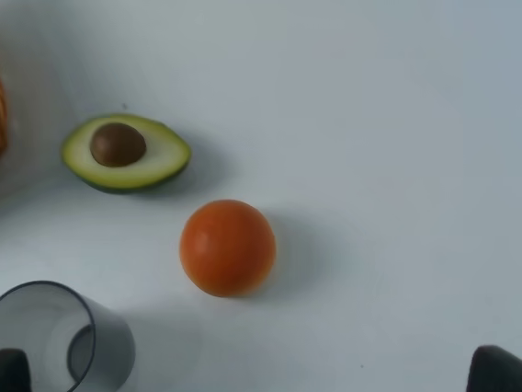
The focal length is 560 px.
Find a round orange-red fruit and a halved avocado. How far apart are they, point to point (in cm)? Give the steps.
Round orange-red fruit: at (228, 247), depth ≈ 36.0 cm
Halved avocado: at (125, 154), depth ≈ 40.0 cm
Gap in the image plane ≈ 9.8 cm
Depth gap = 40.0 - 36.0 = 4.0 cm
Straight-line distance = sqrt(gap in the image plane^2 + depth gap^2) = sqrt(9.8^2 + 4.0^2) = 10.6 cm
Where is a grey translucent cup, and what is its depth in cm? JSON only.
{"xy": [52, 341], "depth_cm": 39.1}
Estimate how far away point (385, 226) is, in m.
0.407
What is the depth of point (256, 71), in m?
0.451
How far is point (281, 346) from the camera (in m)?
0.391
